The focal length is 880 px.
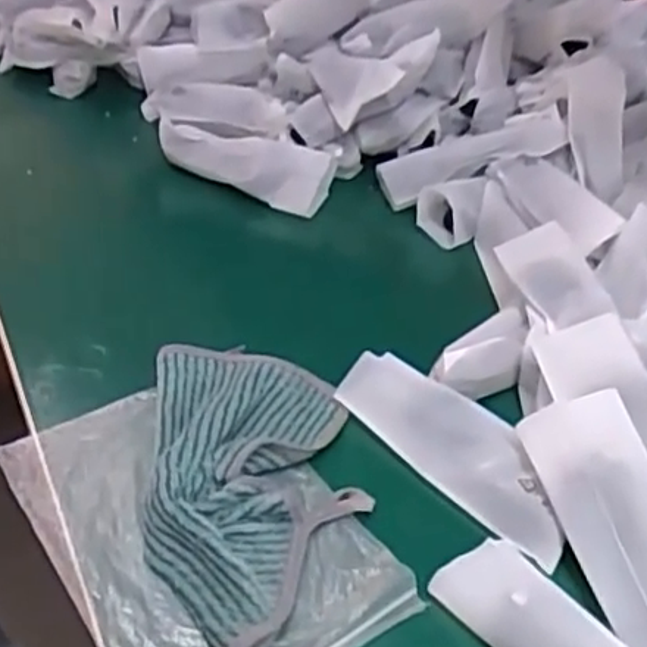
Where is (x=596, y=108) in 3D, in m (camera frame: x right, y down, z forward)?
(0.207, -0.164, 0.682)

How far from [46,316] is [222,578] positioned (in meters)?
0.741

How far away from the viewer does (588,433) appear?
474 mm

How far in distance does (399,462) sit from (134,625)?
172 mm

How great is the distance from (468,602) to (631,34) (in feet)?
1.769

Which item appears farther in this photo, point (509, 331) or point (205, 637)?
point (509, 331)

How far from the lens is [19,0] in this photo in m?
0.867

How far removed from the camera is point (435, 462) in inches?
19.74

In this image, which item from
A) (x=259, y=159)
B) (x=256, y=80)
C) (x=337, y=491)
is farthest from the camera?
(x=256, y=80)

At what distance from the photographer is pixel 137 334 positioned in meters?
1.081

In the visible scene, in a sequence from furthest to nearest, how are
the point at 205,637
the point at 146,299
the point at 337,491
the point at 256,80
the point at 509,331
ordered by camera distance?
the point at 146,299
the point at 256,80
the point at 509,331
the point at 337,491
the point at 205,637

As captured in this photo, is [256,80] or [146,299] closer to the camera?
[256,80]

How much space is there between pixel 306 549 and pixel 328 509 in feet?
0.096

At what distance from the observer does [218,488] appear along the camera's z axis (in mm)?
471

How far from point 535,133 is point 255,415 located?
353 mm

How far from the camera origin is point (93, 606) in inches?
16.75

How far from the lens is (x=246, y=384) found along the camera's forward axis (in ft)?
1.741

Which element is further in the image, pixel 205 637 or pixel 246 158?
pixel 246 158

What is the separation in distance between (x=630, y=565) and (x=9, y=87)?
726 millimetres

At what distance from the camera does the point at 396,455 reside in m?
0.508

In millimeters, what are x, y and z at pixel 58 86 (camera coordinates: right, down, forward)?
(-255, -228, 833)

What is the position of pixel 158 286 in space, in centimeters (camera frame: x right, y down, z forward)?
(-19.3, -4.3, 101.7)

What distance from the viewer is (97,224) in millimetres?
956
